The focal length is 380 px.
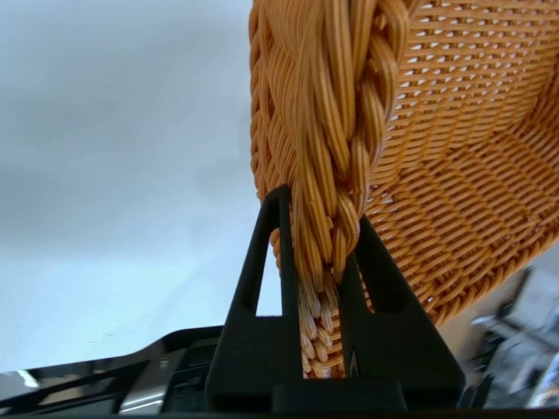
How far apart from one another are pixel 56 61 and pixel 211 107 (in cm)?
12.7

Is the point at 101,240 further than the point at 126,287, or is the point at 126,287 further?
the point at 126,287

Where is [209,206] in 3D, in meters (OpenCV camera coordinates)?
(-0.072, -0.003, 0.388)

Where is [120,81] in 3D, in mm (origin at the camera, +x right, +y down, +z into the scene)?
(-123, -99, 293)

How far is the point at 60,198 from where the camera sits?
294mm

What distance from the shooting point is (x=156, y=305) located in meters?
0.388

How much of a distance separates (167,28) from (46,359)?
303mm

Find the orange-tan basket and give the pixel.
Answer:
(459, 146)

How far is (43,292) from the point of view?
310 mm

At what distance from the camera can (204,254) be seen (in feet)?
1.331

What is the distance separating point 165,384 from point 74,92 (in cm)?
35.7

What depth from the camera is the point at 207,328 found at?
485 mm

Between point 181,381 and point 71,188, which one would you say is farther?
point 181,381

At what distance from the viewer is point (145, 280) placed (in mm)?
369

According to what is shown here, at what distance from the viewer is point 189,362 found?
0.497 metres

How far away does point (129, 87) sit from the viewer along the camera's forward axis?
0.981 feet

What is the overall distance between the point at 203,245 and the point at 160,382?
0.643 feet

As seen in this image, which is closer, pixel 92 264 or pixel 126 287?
pixel 92 264
